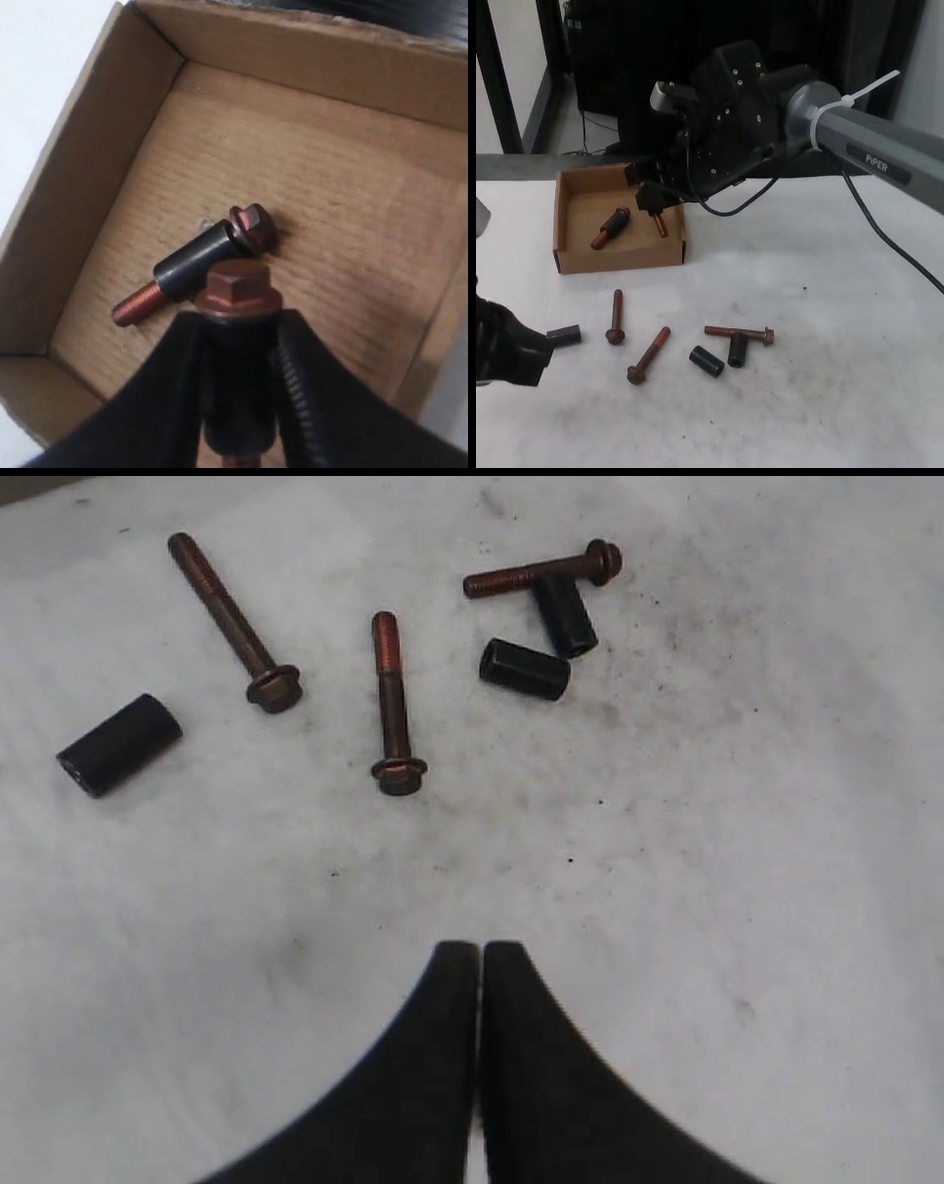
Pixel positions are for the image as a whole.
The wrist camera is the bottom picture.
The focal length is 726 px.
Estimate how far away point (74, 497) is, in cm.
26.1
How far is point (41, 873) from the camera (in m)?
0.22
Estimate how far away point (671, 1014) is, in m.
0.28
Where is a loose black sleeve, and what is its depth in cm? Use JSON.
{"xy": [120, 742], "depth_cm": 22.9}
